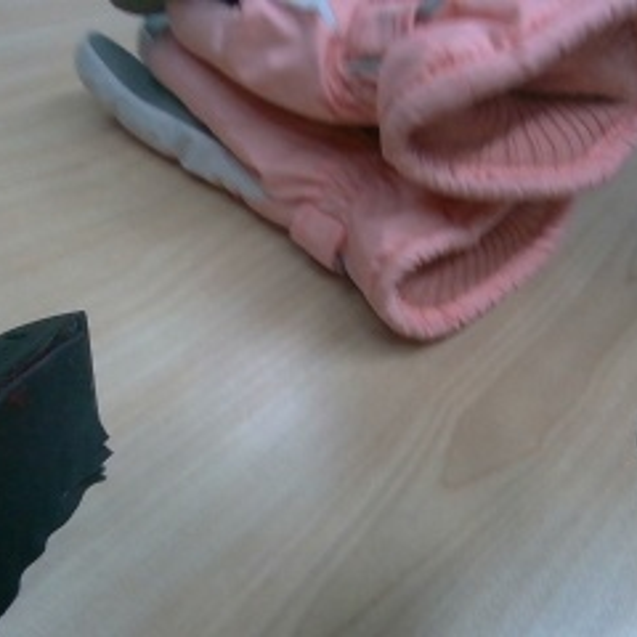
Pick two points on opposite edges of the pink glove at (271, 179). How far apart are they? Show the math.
Real size ≈ 18.0 cm
Opposite edges: (117, 116), (517, 281)
Size in the image = √((517 − 117)² + (281 − 116)²) = 433 px
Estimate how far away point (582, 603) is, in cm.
14.0
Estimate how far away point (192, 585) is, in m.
0.14
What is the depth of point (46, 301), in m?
0.19
